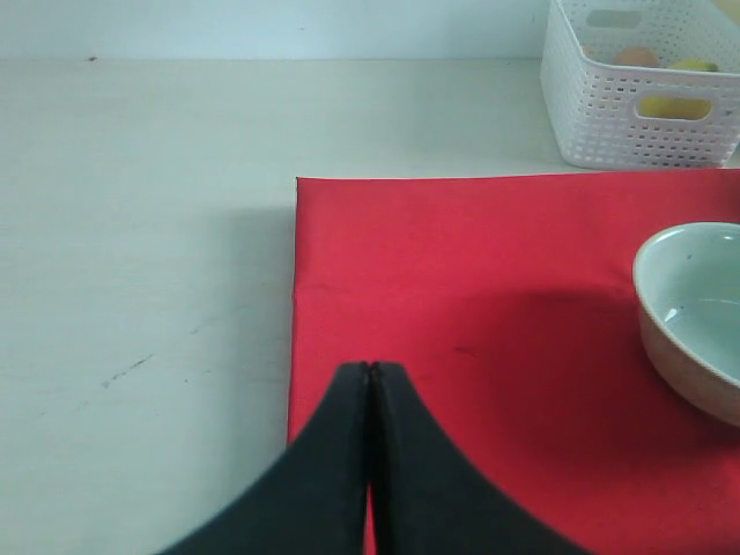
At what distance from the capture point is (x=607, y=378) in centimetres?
29.6

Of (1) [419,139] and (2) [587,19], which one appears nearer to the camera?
(1) [419,139]

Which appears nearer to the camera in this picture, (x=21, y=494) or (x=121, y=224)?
(x=21, y=494)

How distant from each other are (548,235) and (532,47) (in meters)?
0.352

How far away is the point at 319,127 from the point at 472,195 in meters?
0.189

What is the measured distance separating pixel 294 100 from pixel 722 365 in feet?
1.405

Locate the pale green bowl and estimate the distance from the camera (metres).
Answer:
[693,312], 0.316 metres

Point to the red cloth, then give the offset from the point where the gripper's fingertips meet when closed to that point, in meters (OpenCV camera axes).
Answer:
(486,346), offset (0.063, 0.020, 0.192)

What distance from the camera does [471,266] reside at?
355 millimetres

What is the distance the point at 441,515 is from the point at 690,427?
0.258 meters

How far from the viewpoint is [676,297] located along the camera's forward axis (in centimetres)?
31.2

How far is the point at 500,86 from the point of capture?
603 millimetres

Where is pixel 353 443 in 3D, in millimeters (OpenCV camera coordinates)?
(-2, 28, 84)

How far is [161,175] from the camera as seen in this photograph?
45.9 centimetres

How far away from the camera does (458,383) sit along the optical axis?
0.293m

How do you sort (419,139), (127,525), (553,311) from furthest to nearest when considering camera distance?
(419,139), (553,311), (127,525)

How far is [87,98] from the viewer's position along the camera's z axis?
22.01 inches

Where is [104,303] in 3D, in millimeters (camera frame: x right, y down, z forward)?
(-160, 31, 348)

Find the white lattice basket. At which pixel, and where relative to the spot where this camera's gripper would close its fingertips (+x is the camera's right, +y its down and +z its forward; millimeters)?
(648, 94), offset (204, -148, 303)

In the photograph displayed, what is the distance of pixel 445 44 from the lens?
2.095 ft
